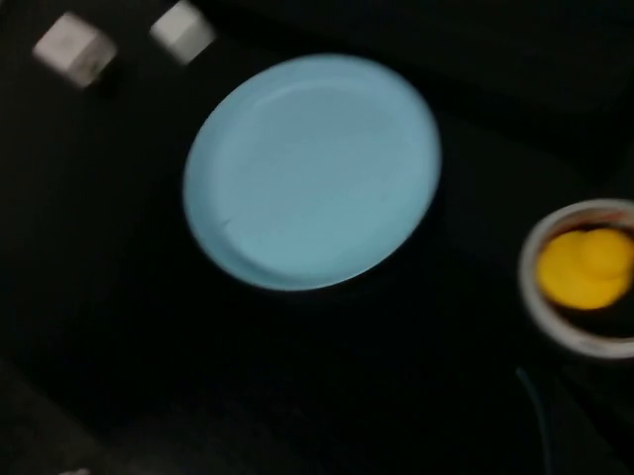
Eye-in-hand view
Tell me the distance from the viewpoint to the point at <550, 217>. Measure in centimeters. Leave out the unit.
36.7
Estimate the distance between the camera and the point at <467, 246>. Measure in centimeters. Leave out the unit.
39.1
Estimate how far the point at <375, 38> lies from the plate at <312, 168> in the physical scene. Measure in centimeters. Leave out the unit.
11.5
